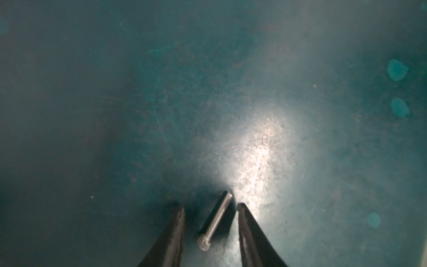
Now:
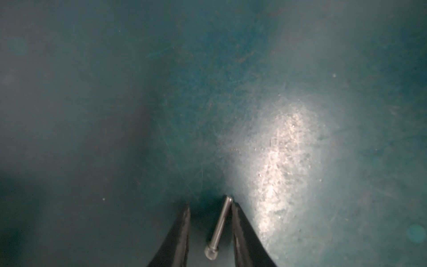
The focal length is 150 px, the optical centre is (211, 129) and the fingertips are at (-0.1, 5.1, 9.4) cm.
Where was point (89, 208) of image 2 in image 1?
[73, 208]
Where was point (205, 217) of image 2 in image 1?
[200, 212]
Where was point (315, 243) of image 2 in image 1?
[297, 233]
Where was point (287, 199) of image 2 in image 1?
[275, 193]
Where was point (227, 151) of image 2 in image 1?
[223, 148]
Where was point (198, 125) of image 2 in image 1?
[197, 122]
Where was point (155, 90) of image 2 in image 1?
[156, 85]
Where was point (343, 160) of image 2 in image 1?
[320, 158]
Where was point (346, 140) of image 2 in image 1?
[323, 141]
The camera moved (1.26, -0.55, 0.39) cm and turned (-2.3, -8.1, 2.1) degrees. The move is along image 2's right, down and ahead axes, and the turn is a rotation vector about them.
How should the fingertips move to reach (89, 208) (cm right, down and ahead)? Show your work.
Match in image 1: (73, 208)
Lens distortion: small
Corrected for the turn = (73, 208) rotated by (2.3, 8.1, -2.1) degrees = (112, 197)
Shift in x = 112 - 89 = 23 px
Pixels from centre = 112 - 211 = -99 px
Depth = (focal length * move right - pixels from centre * move ahead) / shift = (150 * 1.26 - (-99) * 0.39) / 23 = (189 - (-38.61)) / 23 = 227.61 / 23 = 9.9 cm
Right of the camera ≈ -8.1 cm
Down from the camera ≈ 4.9 cm
Offset = (right, down, depth) - fingertips = (-8.1, 4.9, 9.9) - (-0.1, 5.1, 9.4) = (-8.0, -0.2, 0.5) cm
Is that point where the fingertips would close? no
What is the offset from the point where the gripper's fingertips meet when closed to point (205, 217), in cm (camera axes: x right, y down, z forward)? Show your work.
Match in image 1: (200, 212)
Lens distortion: small
Corrected for the turn = (200, 212) rotated by (2.3, 8.1, -2.1) degrees = (224, 204)
Shift in x = 224 - 205 = 19 px
Pixels from centre = 224 - 211 = 13 px
Depth = (focal length * move right - pixels from centre * move ahead) / shift = (150 * 1.26 - 13 * 0.39) / 19 = (189 - 5.07) / 19 = 183.93 / 19 = 9.7 cm
Right of the camera ≈ -0.4 cm
Down from the camera ≈ 5.3 cm
Offset = (right, down, depth) - fingertips = (-0.4, 5.3, 9.7) - (-0.1, 5.1, 9.4) = (-0.3, 0.2, 0.3) cm
Is that point where the fingertips would close? yes
